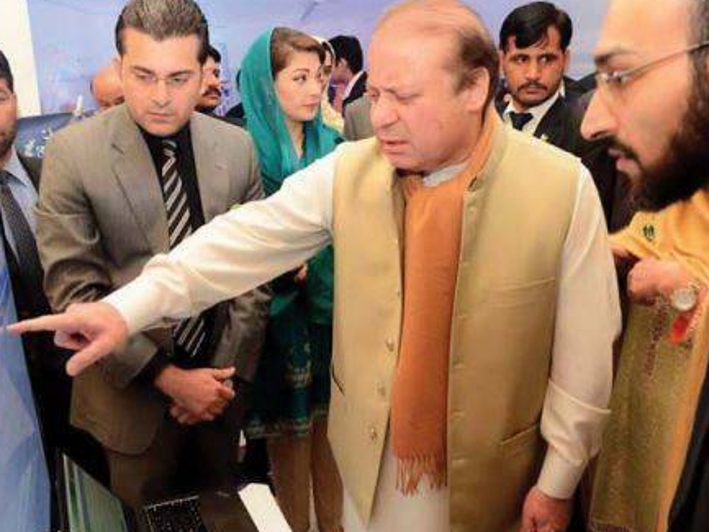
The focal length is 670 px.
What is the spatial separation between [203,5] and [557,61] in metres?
2.06

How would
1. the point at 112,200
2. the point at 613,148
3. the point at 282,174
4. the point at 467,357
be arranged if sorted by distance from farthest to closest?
the point at 282,174 > the point at 112,200 > the point at 467,357 > the point at 613,148

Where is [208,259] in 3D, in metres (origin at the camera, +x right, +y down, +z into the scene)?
(-0.25, -0.01, 1.13)

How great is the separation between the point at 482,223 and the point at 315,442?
117 cm

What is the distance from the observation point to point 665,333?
1307mm

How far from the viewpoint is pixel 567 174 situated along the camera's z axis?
1.04 metres

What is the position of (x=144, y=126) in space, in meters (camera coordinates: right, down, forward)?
(-0.42, -0.28, 1.33)

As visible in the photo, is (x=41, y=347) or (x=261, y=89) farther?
(x=261, y=89)

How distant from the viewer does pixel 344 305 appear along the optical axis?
1.13 metres

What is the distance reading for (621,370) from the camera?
1399mm

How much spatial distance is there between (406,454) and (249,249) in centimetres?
43

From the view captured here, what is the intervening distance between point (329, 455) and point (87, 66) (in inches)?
96.9

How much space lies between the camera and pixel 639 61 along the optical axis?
0.74 m

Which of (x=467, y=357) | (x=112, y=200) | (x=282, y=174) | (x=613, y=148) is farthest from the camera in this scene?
(x=282, y=174)

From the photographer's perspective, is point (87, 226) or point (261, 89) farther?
point (261, 89)

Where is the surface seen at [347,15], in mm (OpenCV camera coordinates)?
(-32, -1087, 2984)

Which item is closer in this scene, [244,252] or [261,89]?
[244,252]

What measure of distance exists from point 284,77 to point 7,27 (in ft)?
5.56

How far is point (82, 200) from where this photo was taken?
130 cm

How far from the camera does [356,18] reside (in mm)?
2829

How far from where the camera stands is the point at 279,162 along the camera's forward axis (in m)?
1.87

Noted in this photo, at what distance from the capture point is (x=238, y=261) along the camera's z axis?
3.79 feet

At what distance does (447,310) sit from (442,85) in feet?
1.08
